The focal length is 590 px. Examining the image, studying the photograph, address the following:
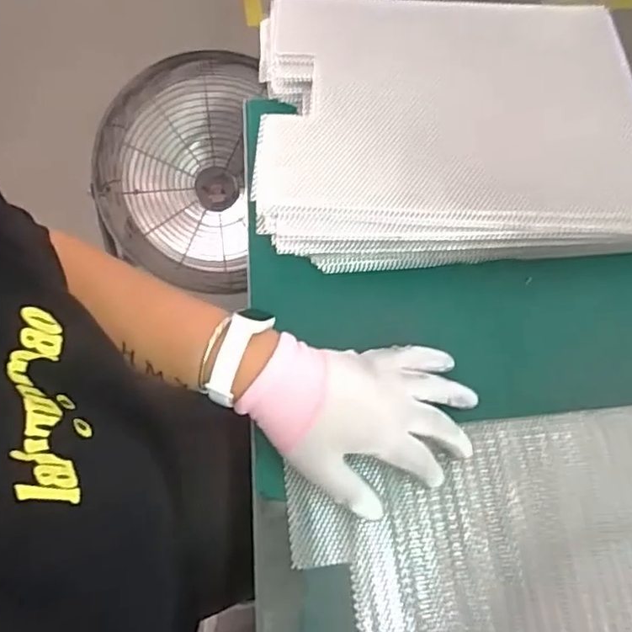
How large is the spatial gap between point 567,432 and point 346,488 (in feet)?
0.62

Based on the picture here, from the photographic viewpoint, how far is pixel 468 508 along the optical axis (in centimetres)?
45.8

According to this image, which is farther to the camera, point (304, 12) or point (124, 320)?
point (304, 12)

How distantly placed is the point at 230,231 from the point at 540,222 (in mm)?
738

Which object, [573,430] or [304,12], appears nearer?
[573,430]

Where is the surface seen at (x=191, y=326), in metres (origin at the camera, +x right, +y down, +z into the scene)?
(-0.089, 0.007, 0.422)

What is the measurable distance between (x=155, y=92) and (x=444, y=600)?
92.1cm

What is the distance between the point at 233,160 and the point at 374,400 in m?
0.74

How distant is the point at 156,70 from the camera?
1.02 metres

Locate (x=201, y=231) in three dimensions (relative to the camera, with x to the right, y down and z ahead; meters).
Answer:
(-0.219, -0.163, 1.118)

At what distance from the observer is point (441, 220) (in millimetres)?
476

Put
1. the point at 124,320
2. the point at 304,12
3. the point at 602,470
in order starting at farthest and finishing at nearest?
the point at 304,12 > the point at 602,470 > the point at 124,320

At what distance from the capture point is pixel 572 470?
1.526 feet

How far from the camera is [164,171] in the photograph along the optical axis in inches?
41.27

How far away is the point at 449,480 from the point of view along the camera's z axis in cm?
46.6

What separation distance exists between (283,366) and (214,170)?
689mm

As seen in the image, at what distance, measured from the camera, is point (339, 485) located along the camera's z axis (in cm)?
42.3

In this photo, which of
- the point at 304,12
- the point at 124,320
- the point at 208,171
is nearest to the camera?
the point at 124,320

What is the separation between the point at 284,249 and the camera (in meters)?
0.48

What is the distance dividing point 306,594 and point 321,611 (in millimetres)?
15

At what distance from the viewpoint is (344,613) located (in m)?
0.43

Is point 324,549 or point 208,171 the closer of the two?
point 324,549

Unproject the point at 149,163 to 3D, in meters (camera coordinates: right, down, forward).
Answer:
(-0.299, -0.275, 1.043)
